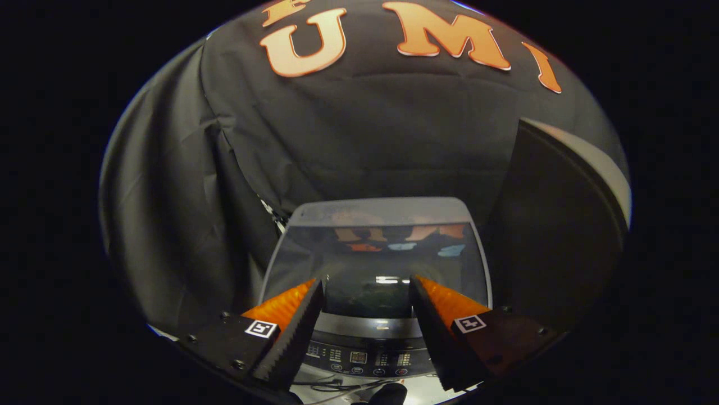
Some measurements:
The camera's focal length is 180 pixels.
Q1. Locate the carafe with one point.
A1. not in this picture

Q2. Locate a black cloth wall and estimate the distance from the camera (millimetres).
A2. (359, 129), 499 millimeters

